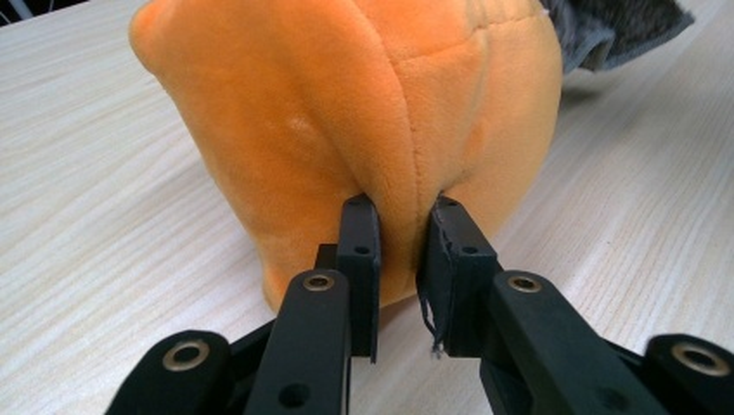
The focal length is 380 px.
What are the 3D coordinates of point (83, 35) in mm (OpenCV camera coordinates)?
(-223, -136, 293)

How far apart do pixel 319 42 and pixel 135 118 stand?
18.3cm

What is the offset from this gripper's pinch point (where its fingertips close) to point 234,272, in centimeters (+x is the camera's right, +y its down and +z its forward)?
(-6.4, 1.9, 4.2)

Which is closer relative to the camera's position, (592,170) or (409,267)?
(409,267)

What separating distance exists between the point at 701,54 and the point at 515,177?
0.813ft

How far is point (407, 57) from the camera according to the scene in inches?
3.72

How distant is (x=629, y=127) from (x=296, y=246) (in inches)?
8.06

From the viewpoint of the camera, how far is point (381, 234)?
0.321ft

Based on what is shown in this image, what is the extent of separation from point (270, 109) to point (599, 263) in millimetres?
143

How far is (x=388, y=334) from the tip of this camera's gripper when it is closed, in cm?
4.6

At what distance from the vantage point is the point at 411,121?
0.092 meters

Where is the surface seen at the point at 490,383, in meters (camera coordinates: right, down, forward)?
(0.024, 0.035, 0.074)

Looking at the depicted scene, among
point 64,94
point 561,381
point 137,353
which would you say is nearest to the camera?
point 561,381

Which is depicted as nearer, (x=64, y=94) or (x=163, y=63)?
(x=163, y=63)

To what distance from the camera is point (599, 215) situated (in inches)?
6.75

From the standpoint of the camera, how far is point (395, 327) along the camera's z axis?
14.0 centimetres

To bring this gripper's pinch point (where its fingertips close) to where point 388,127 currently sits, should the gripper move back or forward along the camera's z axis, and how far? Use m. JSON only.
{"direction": "back", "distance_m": 0.018}

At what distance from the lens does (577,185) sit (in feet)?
0.601

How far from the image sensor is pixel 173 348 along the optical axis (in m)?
0.058

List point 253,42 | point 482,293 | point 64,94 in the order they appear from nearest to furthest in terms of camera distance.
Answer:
point 482,293 < point 253,42 < point 64,94

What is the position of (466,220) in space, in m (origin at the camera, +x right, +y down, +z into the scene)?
(0.023, 0.003, 0.088)

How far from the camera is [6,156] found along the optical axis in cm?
20.3

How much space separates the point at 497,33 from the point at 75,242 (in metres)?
0.189

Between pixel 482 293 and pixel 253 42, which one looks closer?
pixel 482 293

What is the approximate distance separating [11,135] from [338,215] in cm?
23.1

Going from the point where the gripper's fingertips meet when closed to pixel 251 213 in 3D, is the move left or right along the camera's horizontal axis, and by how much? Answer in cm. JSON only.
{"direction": "left", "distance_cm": 4.3}

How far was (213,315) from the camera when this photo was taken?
14.3cm
